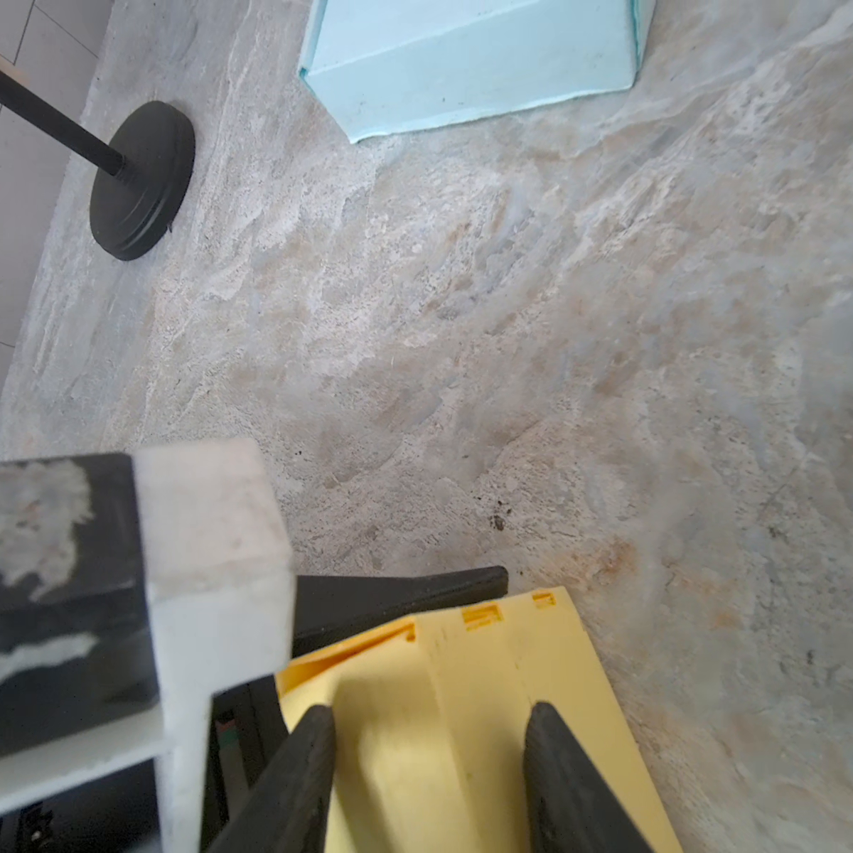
To tow the black round-based stand @ (136, 200) further from the centre of the photo, which side of it should the rope be tied to, right or left? Answer: Left.
Which way should the black round-based stand @ (136, 200) slide to reach the nearer side edge of the photo, left or right? Answer: Left.
